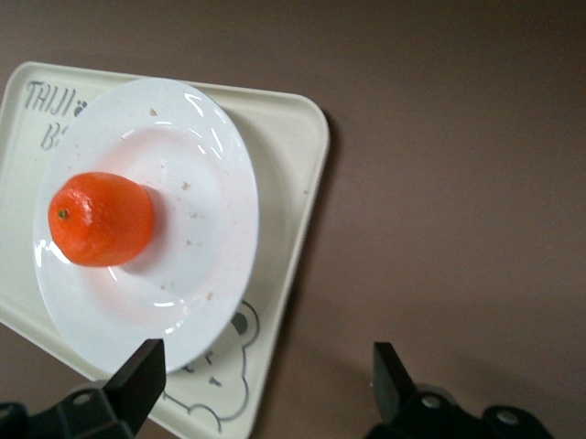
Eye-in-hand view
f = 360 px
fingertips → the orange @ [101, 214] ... 173 mm
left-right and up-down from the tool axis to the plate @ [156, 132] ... 104 mm to the left, then 118 mm up
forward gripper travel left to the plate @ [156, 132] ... 146 mm
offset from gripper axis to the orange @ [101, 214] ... 130 mm to the left, then 53 mm up
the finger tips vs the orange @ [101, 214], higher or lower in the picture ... lower
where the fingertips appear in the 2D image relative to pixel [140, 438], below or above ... above
